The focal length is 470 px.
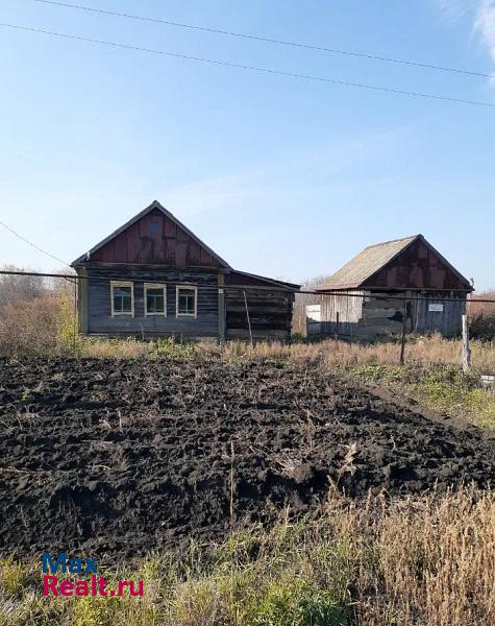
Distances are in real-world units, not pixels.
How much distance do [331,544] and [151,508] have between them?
148 cm

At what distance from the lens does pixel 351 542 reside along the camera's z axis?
3.32 m

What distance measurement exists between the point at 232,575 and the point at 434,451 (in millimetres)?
3369

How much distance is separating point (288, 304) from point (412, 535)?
57.4 feet

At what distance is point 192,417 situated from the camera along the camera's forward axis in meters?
6.29

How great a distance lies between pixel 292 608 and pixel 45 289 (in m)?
54.4

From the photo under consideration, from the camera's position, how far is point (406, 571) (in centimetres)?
285

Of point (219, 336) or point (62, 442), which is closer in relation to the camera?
point (62, 442)

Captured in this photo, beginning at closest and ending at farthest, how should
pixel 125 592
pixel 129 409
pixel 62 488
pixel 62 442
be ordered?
pixel 125 592 → pixel 62 488 → pixel 62 442 → pixel 129 409

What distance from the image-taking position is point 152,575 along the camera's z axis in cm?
298

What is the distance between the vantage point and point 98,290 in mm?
18484

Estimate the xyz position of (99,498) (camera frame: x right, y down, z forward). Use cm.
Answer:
(-123, 154, 394)

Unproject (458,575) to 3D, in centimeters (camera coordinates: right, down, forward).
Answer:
(130, 162, 293)

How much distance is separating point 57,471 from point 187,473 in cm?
123

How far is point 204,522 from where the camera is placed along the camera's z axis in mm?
3818

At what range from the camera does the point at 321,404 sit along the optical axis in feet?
24.5

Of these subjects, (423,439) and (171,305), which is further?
(171,305)

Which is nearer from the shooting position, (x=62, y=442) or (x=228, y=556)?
(x=228, y=556)

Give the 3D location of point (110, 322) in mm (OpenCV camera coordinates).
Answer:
(-5348, 388, 18547)

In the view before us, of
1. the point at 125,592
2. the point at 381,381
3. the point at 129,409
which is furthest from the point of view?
the point at 381,381

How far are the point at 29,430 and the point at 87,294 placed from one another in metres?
13.3

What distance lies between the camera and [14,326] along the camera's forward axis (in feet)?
43.0

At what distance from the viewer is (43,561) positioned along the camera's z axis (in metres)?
3.18
